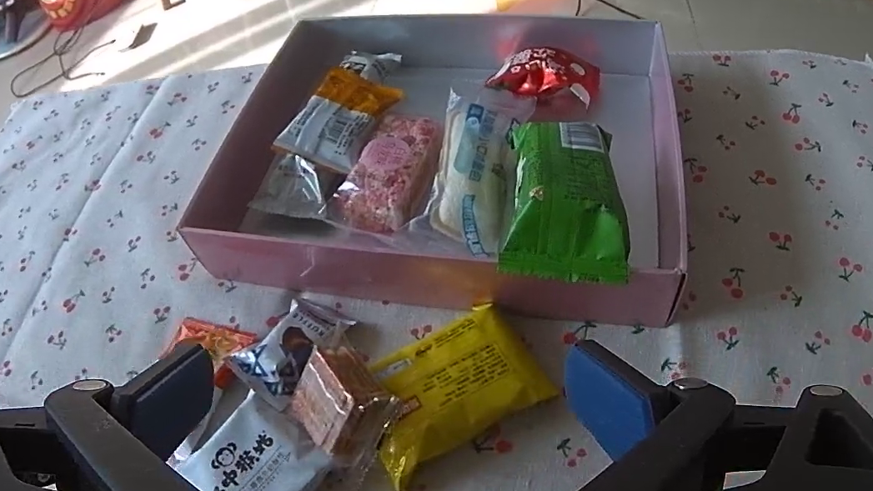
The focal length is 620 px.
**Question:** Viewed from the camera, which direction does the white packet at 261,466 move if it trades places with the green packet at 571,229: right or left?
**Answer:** Right.

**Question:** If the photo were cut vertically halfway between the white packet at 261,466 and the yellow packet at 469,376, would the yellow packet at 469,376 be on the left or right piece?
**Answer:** Right.

